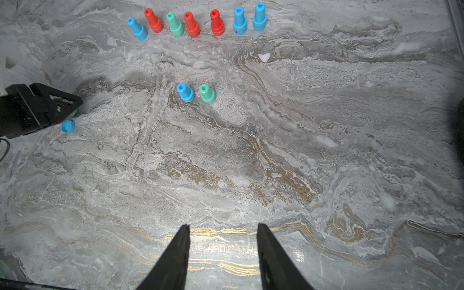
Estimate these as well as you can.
**Question:** Working rightmost-first in the camera view, which should be grasped before the other, the blue stamp or the blue cap at (68, 126)?
**Answer:** the blue stamp

**Question:** Moving a pointer leftward across the image, is the blue cap at (68, 126) reached after the blue stamp?
**Answer:** yes

